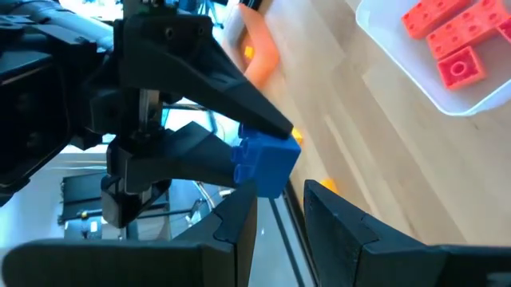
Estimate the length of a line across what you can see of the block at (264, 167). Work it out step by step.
True size ≈ 3.2 cm
Endpoints: (260, 196), (269, 136)
Size in the image = √((269 - 260)² + (196 - 136)²) = 61 px
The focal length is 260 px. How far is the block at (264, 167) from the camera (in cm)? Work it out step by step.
Depth = focal length · true size / size in the image = 260 · 3.2 / 61 = 13.6 cm
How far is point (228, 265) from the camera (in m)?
0.052
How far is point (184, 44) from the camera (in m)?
0.136
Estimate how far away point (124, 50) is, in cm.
11.5
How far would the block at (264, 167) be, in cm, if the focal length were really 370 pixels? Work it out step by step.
Depth = focal length · true size / size in the image = 370 · 3.2 / 61 = 19.4 cm
